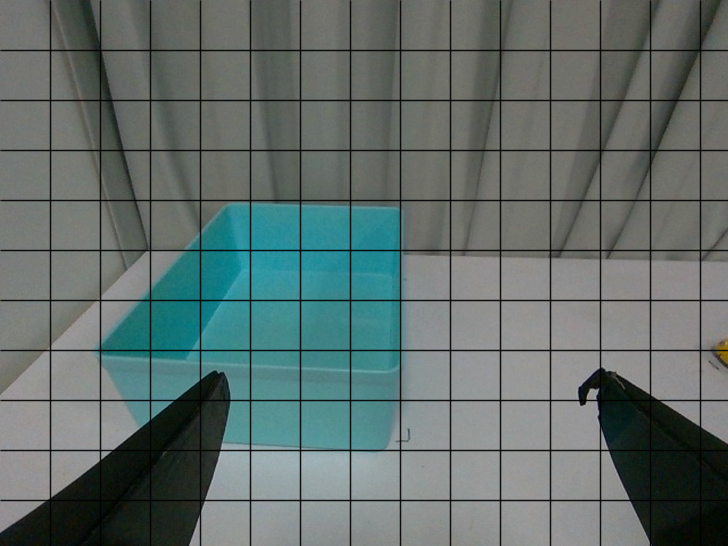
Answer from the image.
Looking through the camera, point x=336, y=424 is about 37.2 centimetres away.
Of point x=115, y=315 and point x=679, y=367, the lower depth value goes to point x=679, y=367.
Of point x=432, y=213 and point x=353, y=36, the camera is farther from point x=432, y=213.
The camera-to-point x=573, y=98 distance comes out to 55.7 centimetres.
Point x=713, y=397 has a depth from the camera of 45.0 centimetres.
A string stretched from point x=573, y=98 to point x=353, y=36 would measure 28.1 centimetres.
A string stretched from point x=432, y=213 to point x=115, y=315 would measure 43.9 centimetres.
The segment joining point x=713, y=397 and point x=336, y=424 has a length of 38.1 centimetres.
